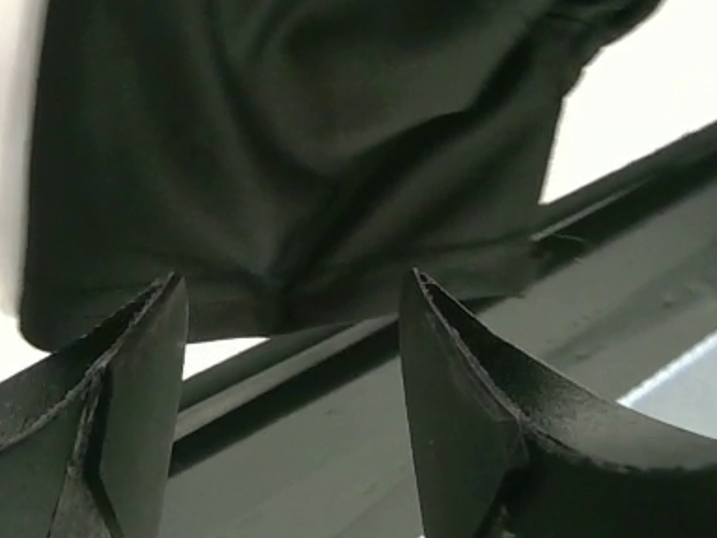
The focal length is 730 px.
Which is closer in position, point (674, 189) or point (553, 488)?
point (553, 488)

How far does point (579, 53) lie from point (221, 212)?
0.347ft

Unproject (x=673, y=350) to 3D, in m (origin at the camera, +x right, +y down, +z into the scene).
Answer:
(0.164, 0.042, 0.402)

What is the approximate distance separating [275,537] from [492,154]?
153 mm

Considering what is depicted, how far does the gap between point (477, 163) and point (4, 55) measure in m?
0.126

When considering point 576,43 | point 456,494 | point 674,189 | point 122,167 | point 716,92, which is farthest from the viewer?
point 674,189

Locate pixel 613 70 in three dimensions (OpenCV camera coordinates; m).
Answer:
(0.086, -0.067, 0.248)

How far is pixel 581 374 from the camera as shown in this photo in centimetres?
34.7

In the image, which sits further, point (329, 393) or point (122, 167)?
point (329, 393)

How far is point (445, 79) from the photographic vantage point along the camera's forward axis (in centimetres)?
18.3

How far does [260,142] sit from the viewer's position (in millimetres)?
171

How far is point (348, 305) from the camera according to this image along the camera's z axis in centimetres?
20.9

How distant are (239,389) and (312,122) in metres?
0.088

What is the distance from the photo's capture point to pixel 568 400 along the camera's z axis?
9.1cm

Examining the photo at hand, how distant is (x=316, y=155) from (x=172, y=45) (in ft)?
0.169

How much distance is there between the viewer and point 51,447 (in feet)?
0.229

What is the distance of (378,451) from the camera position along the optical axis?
0.276 meters

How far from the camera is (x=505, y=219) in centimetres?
21.9

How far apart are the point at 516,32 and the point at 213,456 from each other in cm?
14.8

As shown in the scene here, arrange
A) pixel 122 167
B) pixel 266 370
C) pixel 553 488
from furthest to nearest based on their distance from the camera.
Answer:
1. pixel 266 370
2. pixel 122 167
3. pixel 553 488

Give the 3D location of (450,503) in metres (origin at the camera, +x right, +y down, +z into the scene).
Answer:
(0.013, 0.032, 0.107)

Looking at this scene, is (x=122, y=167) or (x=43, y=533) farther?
(x=122, y=167)

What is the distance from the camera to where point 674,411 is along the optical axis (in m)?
0.458
